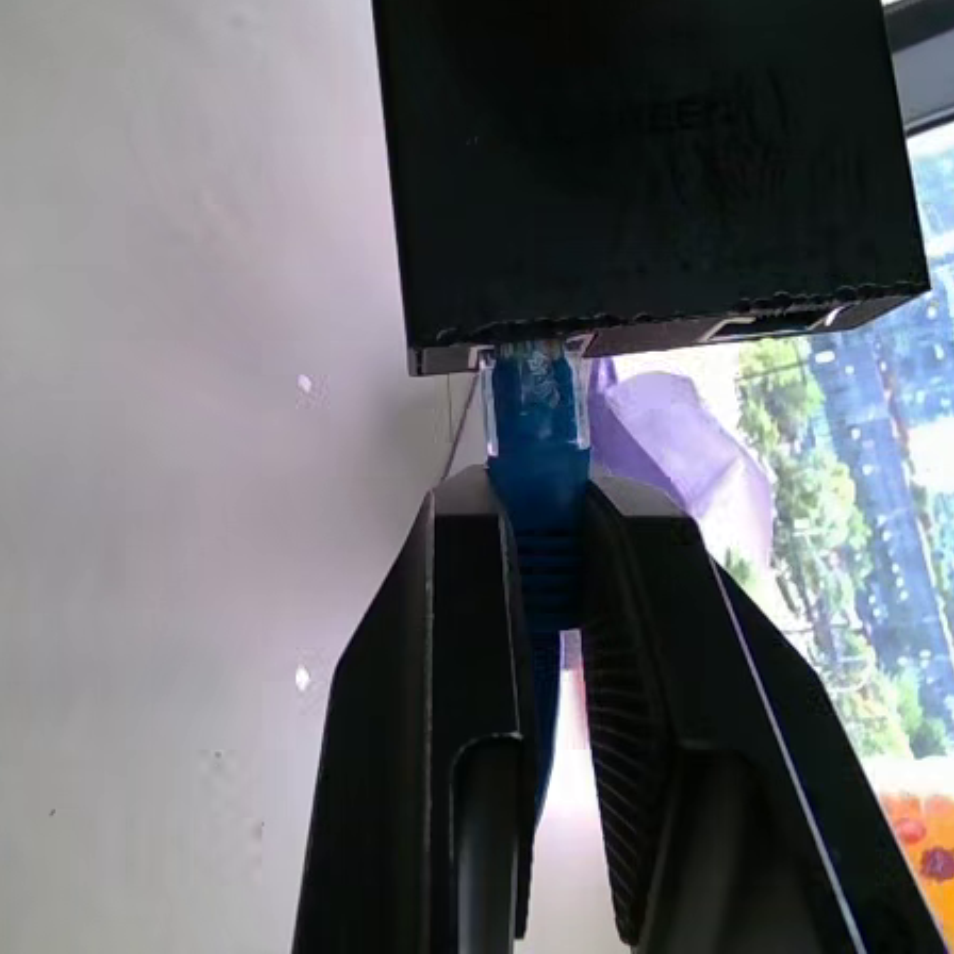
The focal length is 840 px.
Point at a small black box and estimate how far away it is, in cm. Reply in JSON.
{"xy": [646, 135], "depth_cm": 8.4}
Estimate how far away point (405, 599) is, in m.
0.07
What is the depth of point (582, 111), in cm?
8.5
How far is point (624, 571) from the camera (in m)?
0.07
